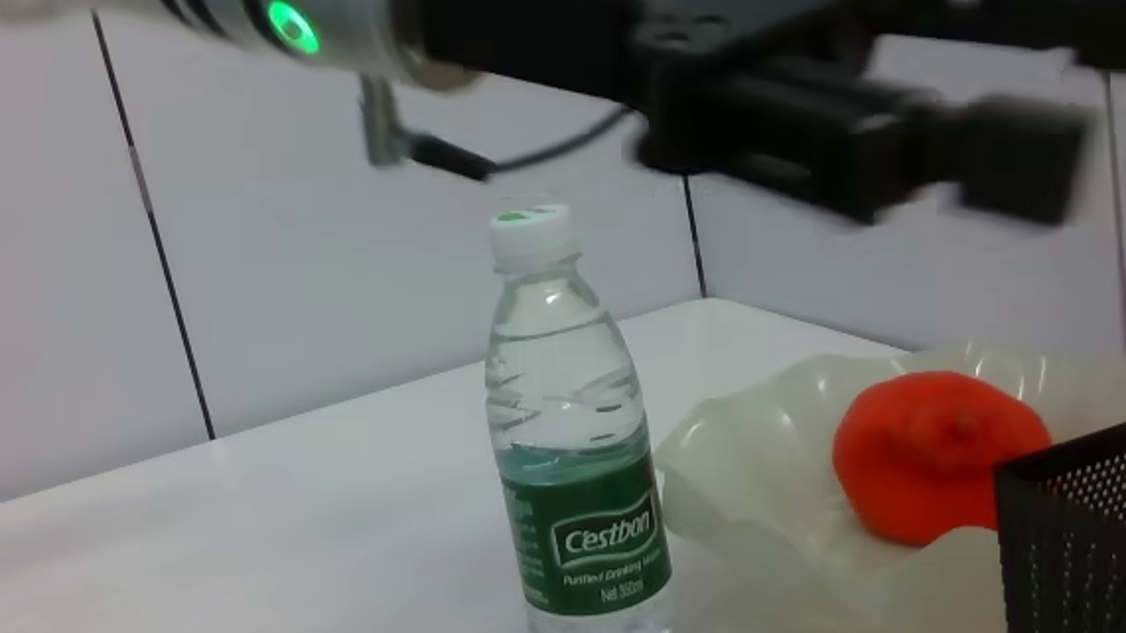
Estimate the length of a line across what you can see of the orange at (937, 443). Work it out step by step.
Real span: about 8.0 cm
Endpoints: (877, 537), (980, 379)
Apparent span = sqrt((980 - 877)^2 + (537 - 379)^2) = 189 px
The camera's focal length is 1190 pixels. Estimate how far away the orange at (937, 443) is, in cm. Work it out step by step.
Distance from the camera = focal length * real span / apparent span = 1190 * 8.0 / 189 = 50.4 cm
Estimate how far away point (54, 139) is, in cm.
80.7
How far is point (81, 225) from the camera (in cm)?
82.2
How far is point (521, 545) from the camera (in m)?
0.459
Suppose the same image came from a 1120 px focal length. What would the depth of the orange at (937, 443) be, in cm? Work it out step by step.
Distance from the camera = focal length * real span / apparent span = 1120 * 8.0 / 189 = 47.4 cm
